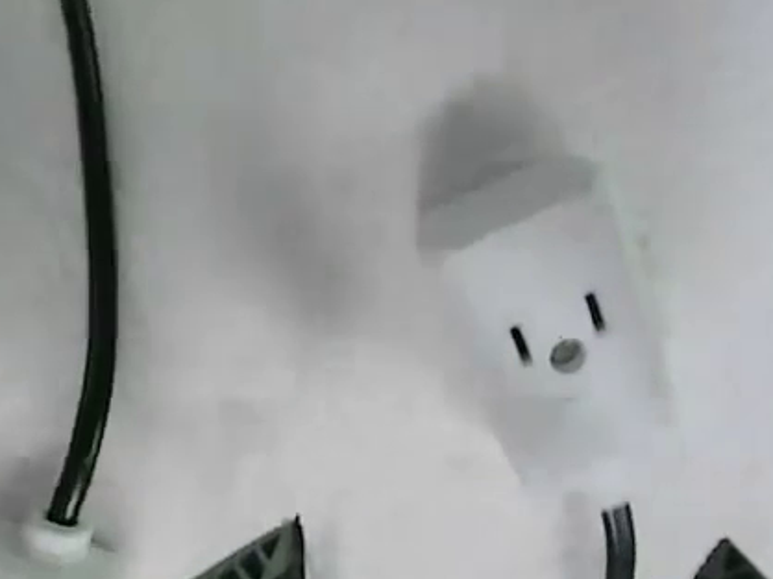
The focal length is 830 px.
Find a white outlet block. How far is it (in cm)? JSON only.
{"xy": [553, 406], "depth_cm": 15.5}
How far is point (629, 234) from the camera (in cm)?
14.8
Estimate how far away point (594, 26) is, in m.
0.137
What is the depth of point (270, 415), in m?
0.160
